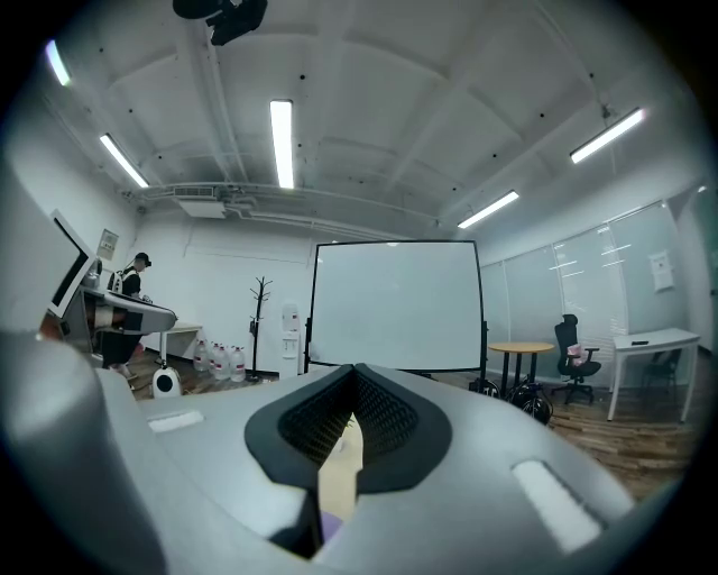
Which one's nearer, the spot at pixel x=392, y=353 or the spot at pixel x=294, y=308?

the spot at pixel x=392, y=353

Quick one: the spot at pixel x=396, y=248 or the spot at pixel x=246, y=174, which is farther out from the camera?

the spot at pixel x=246, y=174

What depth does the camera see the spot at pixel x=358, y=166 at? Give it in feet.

8.8 ft

